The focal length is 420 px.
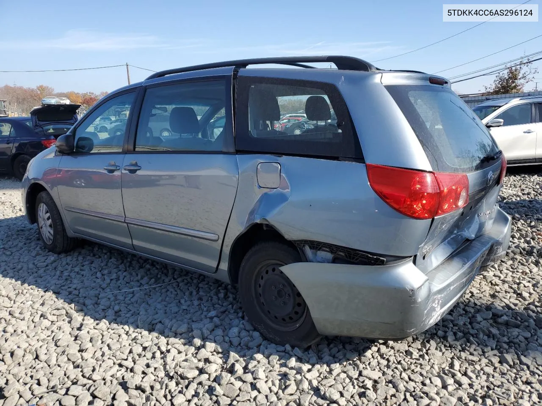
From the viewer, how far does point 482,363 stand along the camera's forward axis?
2.51 m

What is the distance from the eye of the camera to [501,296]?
10.8ft

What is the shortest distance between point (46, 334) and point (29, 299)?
2.41ft

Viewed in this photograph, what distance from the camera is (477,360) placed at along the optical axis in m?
2.54

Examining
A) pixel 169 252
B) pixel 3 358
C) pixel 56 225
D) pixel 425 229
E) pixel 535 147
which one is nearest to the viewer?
pixel 425 229

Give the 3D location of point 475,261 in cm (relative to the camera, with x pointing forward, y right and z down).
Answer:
(265, 130, 37)

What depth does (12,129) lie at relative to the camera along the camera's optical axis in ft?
32.8

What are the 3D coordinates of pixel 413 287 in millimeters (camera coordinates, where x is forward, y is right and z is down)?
(2135, 728, 432)

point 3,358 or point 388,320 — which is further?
point 3,358

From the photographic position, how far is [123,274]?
3998 millimetres

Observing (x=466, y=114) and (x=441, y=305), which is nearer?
(x=441, y=305)

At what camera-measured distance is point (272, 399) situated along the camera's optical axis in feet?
7.44

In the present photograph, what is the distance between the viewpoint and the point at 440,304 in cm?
231

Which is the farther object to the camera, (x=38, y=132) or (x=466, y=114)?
(x=38, y=132)

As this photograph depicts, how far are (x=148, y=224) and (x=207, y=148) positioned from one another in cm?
88

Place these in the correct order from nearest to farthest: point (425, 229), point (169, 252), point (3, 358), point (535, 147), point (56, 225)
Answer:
point (425, 229)
point (3, 358)
point (169, 252)
point (56, 225)
point (535, 147)

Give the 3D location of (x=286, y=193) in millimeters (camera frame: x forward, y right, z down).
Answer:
(2445, 93, -53)

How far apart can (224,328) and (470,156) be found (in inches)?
79.0

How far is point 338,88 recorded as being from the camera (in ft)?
7.81

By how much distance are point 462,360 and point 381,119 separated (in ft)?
5.08

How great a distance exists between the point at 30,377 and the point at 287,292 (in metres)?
1.62

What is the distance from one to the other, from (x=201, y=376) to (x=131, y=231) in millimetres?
1597

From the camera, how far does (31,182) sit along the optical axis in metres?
4.64
